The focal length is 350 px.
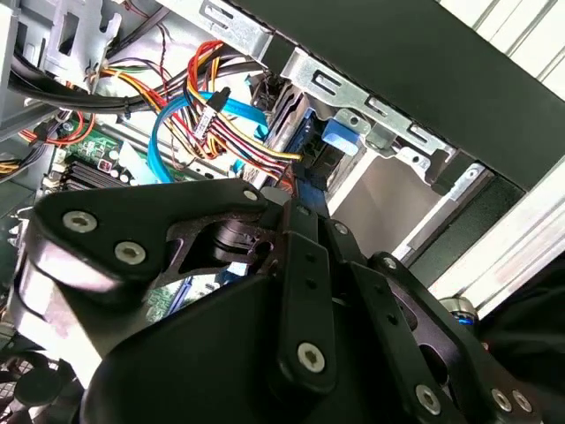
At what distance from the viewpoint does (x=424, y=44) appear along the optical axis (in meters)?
0.128

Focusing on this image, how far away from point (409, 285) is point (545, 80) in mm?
308

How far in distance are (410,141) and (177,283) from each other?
32.4cm

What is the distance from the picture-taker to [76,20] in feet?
0.734

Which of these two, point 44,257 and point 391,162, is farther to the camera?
point 391,162

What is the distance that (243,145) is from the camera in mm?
162

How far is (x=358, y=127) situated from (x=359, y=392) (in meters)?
0.117

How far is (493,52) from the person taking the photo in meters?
0.130

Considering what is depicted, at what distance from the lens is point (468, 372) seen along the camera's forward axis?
8.7cm

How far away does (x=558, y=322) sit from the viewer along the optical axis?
423 mm

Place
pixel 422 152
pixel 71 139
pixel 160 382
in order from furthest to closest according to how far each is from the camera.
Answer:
pixel 71 139 > pixel 422 152 > pixel 160 382

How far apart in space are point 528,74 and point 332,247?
0.104 m

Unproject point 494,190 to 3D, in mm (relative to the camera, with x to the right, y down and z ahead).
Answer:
(98, -9, 158)

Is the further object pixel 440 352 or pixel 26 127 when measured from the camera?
pixel 26 127

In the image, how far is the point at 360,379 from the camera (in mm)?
73

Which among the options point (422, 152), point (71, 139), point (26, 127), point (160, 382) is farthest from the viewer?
point (71, 139)

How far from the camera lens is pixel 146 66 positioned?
27.4 centimetres

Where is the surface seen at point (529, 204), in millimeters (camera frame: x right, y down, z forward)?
(265, -6, 369)

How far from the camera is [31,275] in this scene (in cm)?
6.8

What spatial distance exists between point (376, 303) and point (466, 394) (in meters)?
0.030

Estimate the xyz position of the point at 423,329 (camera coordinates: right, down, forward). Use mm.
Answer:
(43, 36, 104)

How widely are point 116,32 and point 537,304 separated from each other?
0.526 metres

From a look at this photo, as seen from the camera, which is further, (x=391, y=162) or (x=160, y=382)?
(x=391, y=162)
